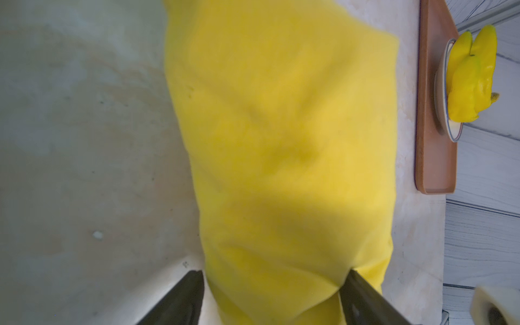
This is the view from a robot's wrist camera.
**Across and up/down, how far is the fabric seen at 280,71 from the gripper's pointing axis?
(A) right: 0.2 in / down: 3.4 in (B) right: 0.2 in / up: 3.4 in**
(B) right: 0.2 in / up: 3.4 in

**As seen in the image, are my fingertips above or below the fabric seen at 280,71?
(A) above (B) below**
(B) below

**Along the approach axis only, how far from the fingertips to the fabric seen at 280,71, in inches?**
0.3 in

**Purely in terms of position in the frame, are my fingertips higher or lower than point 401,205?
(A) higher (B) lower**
(B) lower

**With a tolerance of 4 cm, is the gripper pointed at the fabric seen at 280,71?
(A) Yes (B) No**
(B) No

